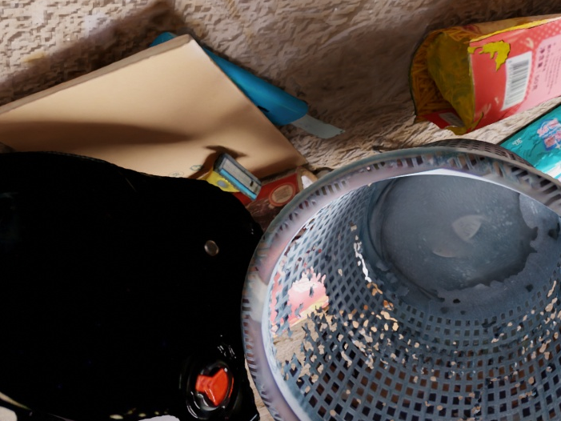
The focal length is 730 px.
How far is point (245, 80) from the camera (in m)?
0.494
